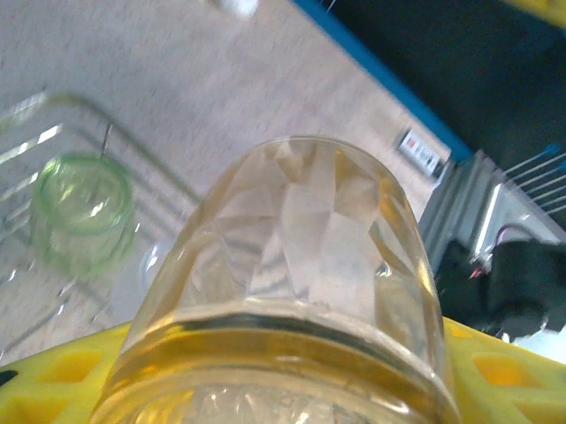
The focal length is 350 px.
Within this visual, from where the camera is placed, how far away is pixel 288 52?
504mm

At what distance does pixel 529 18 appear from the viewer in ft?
1.522

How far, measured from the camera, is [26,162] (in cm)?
30.2

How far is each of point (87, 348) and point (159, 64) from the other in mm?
398

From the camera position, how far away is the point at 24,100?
32.1 cm

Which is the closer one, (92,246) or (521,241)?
(92,246)

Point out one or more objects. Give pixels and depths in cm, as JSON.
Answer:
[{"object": "green cup", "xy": [85, 213], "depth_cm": 21.0}, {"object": "amber cup", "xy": [292, 266], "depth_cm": 6.3}]

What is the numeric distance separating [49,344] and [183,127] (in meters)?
0.241

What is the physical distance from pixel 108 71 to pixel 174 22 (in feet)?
0.397

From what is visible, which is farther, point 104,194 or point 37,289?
point 37,289

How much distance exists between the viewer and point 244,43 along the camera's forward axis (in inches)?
18.62

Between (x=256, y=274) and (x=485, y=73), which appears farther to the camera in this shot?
(x=485, y=73)

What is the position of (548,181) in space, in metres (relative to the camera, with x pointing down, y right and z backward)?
(-0.052, 0.458, -0.586)

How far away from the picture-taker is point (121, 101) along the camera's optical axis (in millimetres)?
363

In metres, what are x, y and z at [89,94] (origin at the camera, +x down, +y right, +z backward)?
(-0.121, -0.199, -0.351)

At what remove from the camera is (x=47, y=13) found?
1.196ft

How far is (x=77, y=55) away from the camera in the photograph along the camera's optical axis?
36.2 cm

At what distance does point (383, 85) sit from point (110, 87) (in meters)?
0.427
